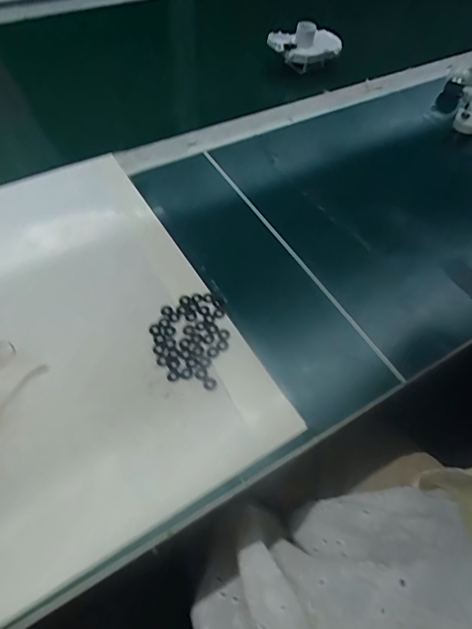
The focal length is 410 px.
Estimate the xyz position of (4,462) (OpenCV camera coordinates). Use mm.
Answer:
(-163, 104, 290)

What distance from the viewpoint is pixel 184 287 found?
1.252 feet

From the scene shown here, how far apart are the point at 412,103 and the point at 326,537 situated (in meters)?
0.56

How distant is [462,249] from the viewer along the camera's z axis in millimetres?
752

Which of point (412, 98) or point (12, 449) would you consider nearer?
point (12, 449)

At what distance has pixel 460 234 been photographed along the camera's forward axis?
2.315 feet

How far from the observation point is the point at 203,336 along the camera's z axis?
1.160 ft

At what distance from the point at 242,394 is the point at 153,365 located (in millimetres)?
77

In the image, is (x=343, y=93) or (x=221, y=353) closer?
(x=221, y=353)

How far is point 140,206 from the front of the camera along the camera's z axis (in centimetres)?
44.0

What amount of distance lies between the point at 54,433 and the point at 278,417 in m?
0.17

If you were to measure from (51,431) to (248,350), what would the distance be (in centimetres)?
16.2

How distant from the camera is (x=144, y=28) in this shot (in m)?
0.82

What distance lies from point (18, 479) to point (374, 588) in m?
0.24

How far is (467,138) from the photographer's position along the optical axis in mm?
520

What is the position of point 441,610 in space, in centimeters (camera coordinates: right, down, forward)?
(10.6, 15.3, 21.3)

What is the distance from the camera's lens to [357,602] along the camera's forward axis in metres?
0.25

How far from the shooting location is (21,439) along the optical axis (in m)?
0.30

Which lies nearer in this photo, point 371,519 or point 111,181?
point 371,519

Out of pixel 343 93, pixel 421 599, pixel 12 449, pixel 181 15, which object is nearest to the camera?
pixel 421 599

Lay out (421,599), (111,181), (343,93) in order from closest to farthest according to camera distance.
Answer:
(421,599)
(111,181)
(343,93)

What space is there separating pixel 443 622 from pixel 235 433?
0.539ft

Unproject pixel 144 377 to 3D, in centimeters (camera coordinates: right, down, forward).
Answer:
(-7.4, 5.1, 33.2)
